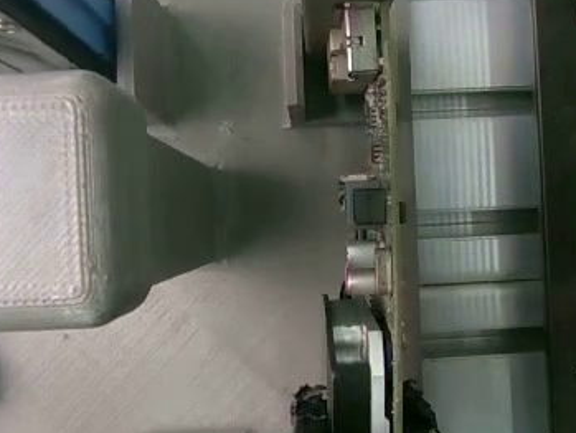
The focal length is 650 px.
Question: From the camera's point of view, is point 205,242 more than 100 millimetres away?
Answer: yep

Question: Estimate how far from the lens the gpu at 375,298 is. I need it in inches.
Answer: 5.6 inches

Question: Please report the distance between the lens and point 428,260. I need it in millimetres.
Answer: 216 millimetres

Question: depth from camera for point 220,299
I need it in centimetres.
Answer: 21.4 centimetres

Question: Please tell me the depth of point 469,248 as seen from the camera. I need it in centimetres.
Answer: 21.4 centimetres

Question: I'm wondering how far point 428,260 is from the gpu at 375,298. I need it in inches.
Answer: 3.1 inches

